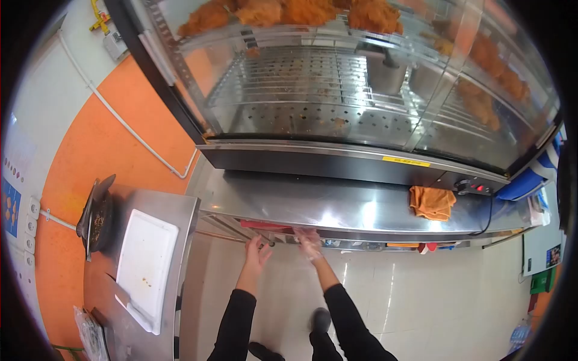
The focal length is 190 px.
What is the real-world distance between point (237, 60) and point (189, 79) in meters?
0.21

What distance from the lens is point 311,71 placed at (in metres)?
0.45

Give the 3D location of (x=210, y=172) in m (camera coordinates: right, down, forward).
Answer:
(-0.712, -0.128, 1.585)

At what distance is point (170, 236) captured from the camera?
41.5 centimetres

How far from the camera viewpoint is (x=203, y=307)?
1.06 m

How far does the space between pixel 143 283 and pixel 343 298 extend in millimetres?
543

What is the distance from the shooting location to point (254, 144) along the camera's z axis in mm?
360

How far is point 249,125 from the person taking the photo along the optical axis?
37.8cm

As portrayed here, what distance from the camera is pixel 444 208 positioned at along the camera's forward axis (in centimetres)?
36.1

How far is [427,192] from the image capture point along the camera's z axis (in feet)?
1.25

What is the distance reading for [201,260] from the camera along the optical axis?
3.738 ft

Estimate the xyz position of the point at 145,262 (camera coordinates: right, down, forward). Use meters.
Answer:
(-0.409, 0.214, 0.379)

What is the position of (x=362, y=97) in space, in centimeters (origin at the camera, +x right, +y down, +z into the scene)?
(17.8, -21.7, 39.0)

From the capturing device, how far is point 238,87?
17.54 inches
